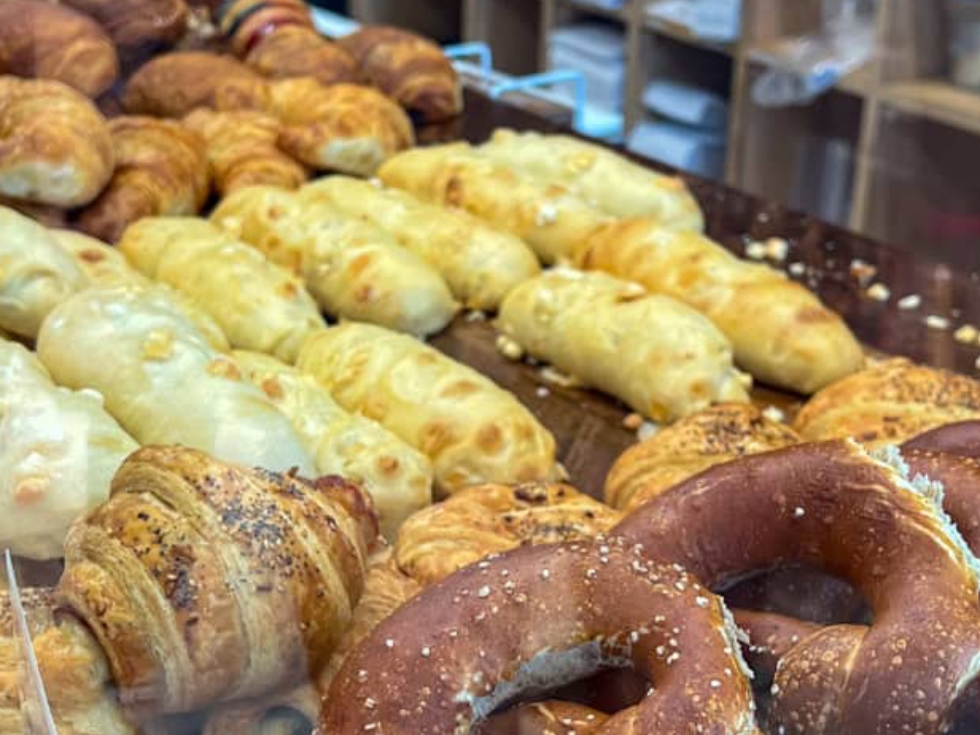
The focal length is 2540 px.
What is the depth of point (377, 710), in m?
0.63
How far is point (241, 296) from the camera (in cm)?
105.5
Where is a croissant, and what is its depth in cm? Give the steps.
Position in the image: (217, 578)
Endpoints: (59, 605), (369, 548)
Apparent size = √((369 − 59)² + (605 − 548)²) = 315 px
Actual size ≈ 9.2 cm
Distance from the camera = focal length × actual size / apparent size = 2540 × 9.2 / 315 = 74.2 cm
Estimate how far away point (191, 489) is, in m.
0.75
